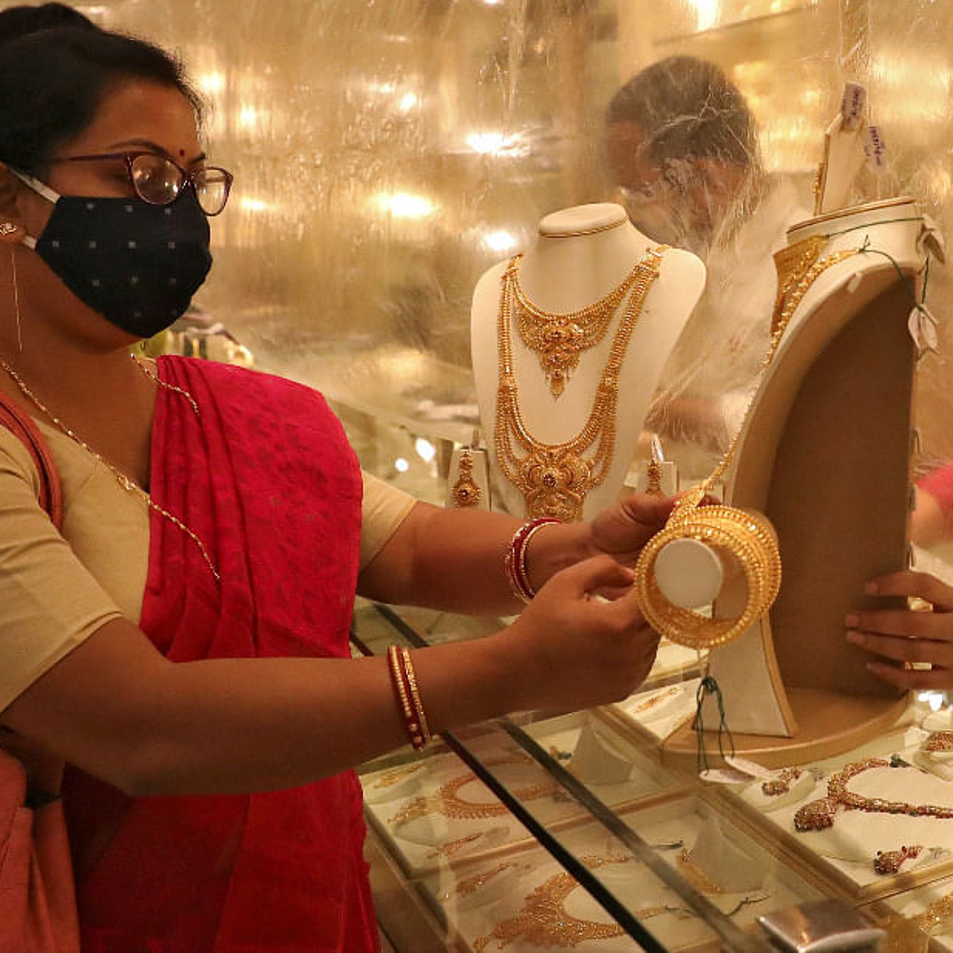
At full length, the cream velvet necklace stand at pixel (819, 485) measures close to 1.7 ft.
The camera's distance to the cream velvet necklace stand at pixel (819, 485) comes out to 4.3 ft.
